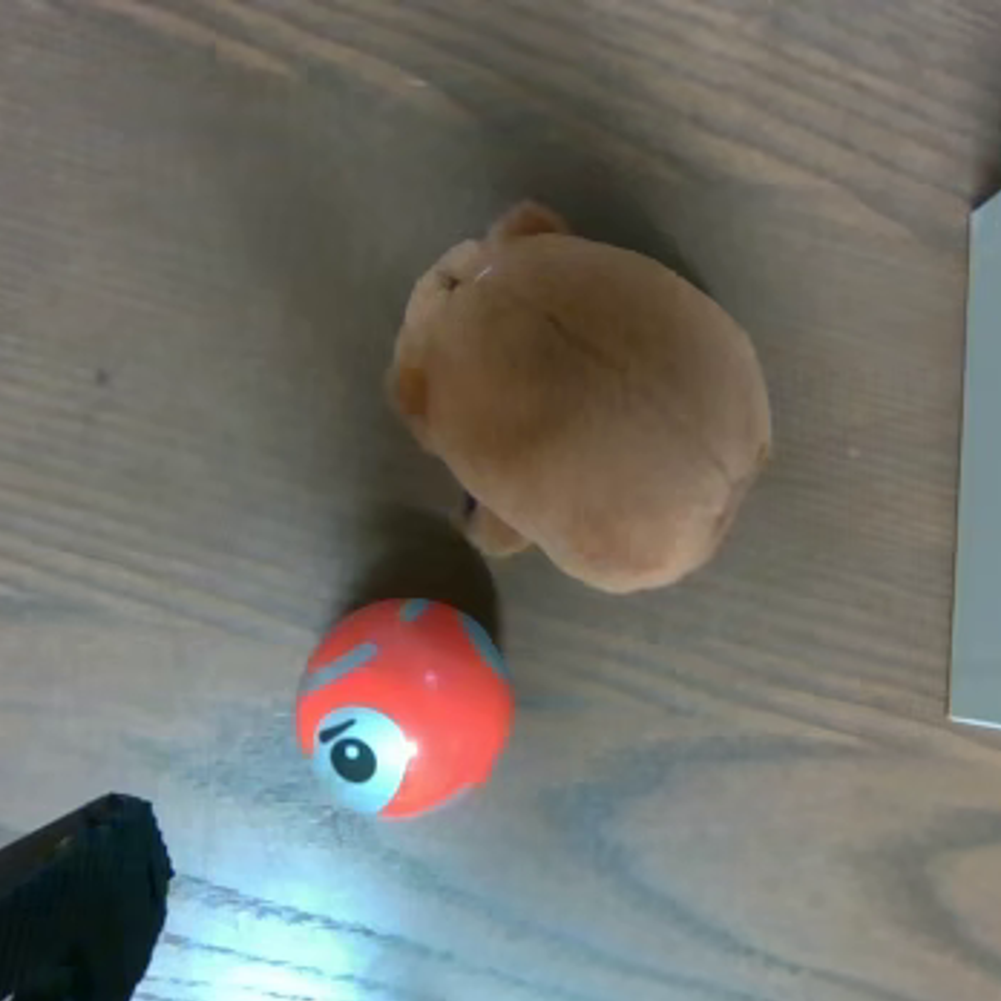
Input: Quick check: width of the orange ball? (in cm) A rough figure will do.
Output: about 5 cm
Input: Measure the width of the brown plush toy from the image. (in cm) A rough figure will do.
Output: about 10 cm
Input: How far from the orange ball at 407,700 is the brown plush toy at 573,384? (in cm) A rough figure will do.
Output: about 9 cm
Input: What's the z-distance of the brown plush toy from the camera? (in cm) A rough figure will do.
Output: about 23 cm
